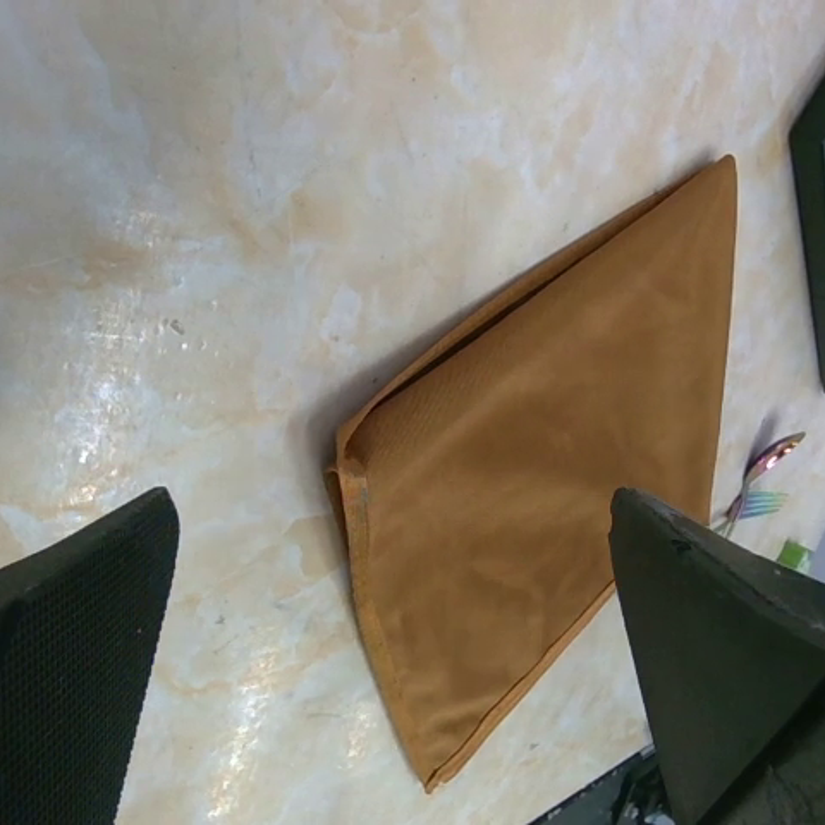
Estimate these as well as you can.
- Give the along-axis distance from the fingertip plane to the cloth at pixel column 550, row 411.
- 12.0 centimetres or so.
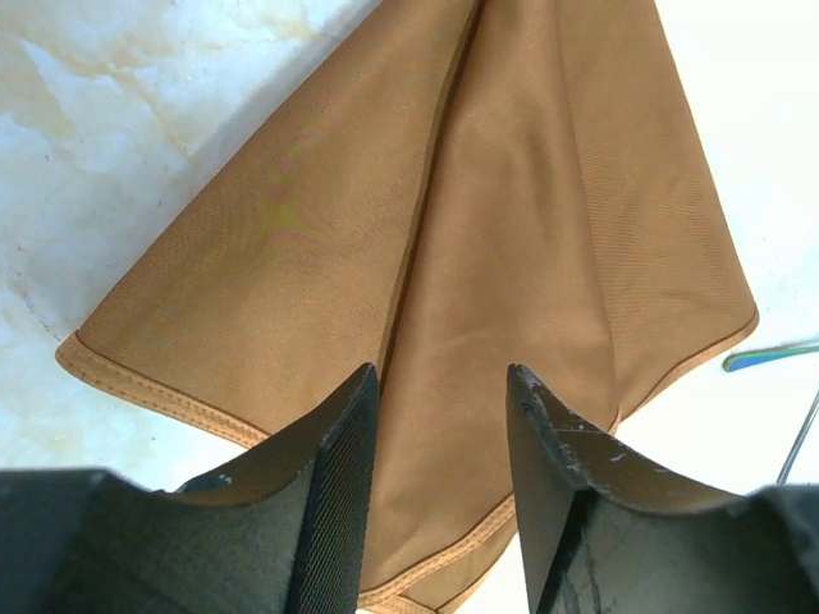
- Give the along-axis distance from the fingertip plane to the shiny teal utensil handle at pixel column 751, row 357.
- 12.9 centimetres or so.
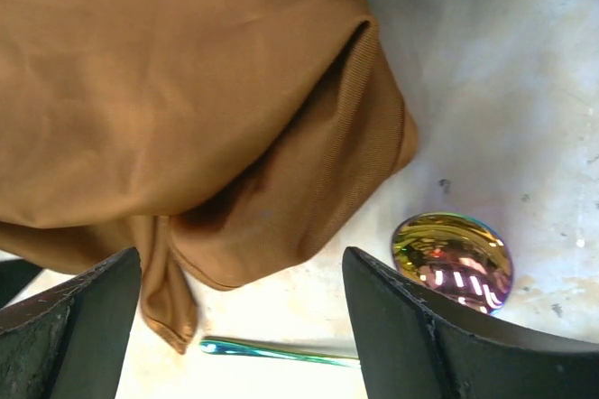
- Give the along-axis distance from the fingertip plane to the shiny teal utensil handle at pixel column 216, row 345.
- 1.0 centimetres or so.
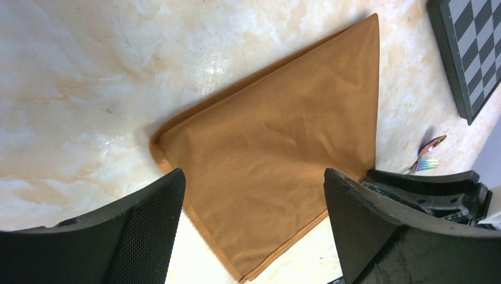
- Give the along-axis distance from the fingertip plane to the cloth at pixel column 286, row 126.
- 8.9 centimetres or so.
